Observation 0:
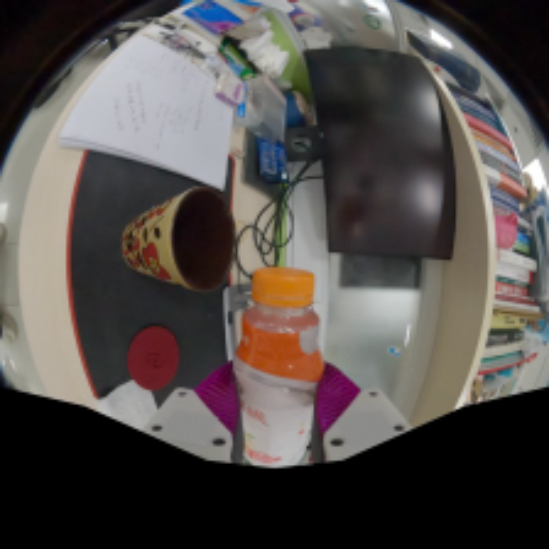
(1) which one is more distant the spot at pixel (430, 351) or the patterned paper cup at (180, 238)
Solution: the spot at pixel (430, 351)
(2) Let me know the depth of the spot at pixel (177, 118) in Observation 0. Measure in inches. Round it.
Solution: about 8 inches
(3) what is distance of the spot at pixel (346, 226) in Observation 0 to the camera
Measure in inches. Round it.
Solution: about 18 inches
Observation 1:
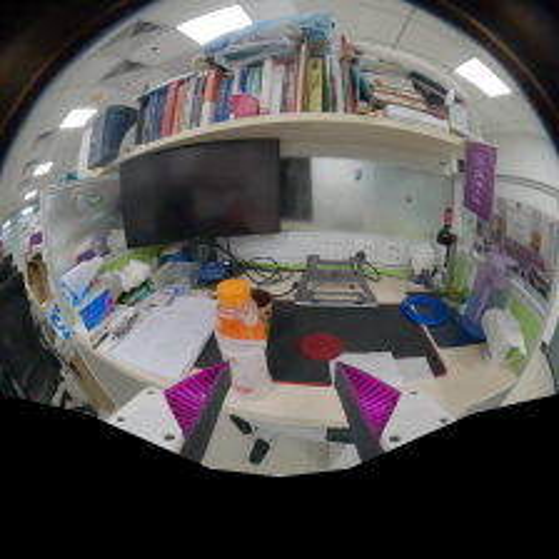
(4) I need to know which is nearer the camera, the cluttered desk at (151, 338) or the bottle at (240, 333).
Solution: the bottle
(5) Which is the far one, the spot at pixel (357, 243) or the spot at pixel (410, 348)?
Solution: the spot at pixel (357, 243)
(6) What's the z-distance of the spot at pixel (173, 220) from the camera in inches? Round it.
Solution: about 25 inches
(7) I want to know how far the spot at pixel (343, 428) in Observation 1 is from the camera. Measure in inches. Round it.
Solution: about 11 inches
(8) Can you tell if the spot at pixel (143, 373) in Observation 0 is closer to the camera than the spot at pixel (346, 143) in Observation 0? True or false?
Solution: true
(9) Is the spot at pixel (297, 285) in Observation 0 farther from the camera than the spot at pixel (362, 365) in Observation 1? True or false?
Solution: false
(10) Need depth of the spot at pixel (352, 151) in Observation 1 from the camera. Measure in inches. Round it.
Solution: about 24 inches
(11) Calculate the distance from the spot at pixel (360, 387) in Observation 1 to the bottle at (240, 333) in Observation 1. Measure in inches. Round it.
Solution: about 7 inches
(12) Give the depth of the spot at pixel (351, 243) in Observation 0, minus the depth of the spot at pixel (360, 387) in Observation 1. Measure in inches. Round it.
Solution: 14 inches
